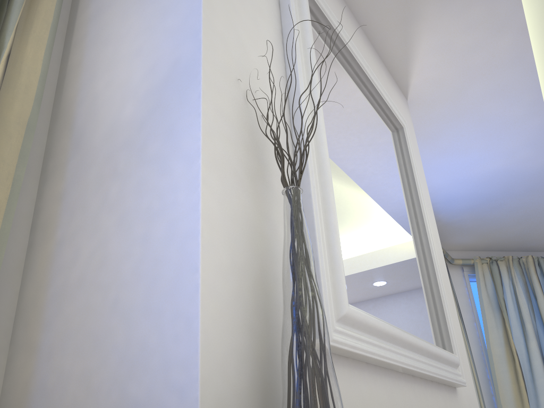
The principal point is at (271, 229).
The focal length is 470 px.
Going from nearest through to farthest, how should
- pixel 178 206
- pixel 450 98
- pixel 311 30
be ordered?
pixel 178 206, pixel 311 30, pixel 450 98

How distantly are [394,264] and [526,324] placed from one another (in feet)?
9.06

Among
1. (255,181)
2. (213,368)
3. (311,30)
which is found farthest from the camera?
(311,30)

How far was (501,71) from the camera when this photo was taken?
1.93 meters

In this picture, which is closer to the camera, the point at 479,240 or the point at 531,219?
the point at 531,219

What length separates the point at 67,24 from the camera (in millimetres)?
1015

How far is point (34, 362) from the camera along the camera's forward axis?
667 millimetres

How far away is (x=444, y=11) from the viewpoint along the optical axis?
1646 mm

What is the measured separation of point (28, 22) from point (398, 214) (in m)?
0.99

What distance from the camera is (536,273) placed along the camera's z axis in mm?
3584

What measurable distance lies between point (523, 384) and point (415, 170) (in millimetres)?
2372

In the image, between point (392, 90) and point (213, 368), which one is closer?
point (213, 368)

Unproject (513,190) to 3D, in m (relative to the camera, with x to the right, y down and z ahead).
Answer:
(1.47, -0.23, 2.87)

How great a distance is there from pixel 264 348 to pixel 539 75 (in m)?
2.47

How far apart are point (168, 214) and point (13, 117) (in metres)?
0.36

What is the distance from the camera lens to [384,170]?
1.34m

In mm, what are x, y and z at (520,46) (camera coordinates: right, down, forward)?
(959, -704, 1812)

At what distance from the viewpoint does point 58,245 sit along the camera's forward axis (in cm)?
74

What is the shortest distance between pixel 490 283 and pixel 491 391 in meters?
0.78

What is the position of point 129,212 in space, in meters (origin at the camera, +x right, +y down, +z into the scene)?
(-0.20, -0.02, 0.66)

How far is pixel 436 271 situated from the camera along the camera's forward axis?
1413mm

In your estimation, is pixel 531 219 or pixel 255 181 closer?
pixel 255 181

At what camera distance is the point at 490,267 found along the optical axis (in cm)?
358
